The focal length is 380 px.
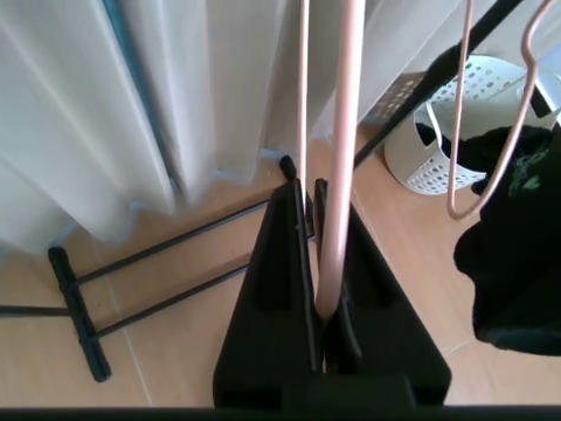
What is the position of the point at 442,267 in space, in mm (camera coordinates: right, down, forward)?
(556, 195, 1319)

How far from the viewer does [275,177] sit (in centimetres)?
131.8

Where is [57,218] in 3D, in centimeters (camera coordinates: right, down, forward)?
(-59.8, 2.0, 101.9)

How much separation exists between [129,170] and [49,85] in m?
0.348

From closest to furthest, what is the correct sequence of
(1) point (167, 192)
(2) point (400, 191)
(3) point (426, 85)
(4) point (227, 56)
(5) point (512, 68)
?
(3) point (426, 85) < (4) point (227, 56) < (1) point (167, 192) < (5) point (512, 68) < (2) point (400, 191)

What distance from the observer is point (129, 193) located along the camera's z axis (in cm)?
106.4

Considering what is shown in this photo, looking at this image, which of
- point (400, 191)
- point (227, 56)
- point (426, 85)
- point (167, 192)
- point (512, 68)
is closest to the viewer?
point (426, 85)

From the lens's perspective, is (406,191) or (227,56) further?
(406,191)

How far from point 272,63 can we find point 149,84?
0.667 ft

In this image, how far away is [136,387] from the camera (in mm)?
1077

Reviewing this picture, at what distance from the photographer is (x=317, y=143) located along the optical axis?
1383 mm

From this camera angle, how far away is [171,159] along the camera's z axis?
0.876 meters

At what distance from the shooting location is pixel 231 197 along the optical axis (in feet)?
4.202

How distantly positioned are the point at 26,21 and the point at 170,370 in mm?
956

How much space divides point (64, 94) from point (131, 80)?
0.374ft

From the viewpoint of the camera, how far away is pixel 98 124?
67.9cm

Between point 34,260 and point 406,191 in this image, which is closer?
point 34,260

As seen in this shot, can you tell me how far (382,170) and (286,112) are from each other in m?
0.525

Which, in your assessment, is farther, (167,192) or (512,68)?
(512,68)

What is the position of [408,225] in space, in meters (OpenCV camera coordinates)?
(0.447, 0.051, 1.345)

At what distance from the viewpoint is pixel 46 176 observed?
690 mm

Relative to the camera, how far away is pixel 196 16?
21.08 inches

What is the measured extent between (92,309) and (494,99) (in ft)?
4.716
